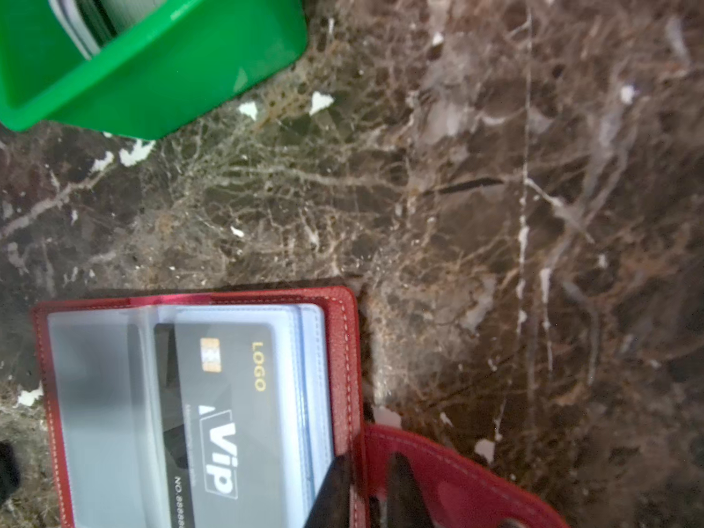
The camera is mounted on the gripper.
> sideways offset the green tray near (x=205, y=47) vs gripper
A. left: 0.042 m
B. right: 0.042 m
A
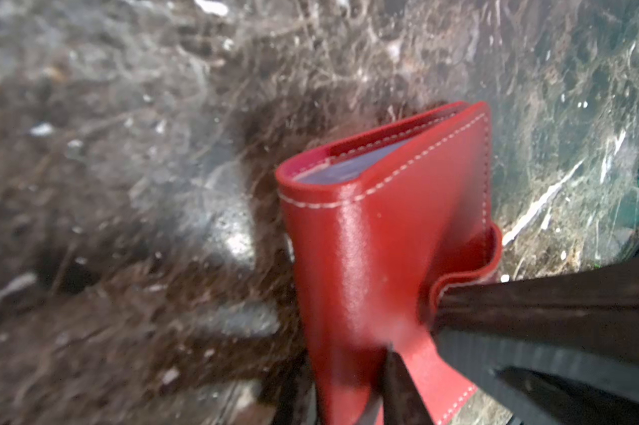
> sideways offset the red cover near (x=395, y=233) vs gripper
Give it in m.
Right: 0.012 m.
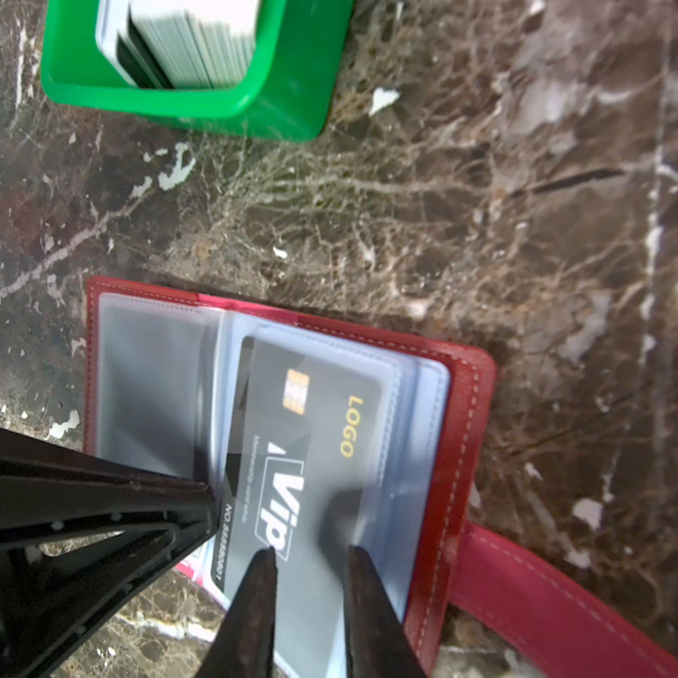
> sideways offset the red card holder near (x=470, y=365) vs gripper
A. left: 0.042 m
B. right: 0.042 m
B
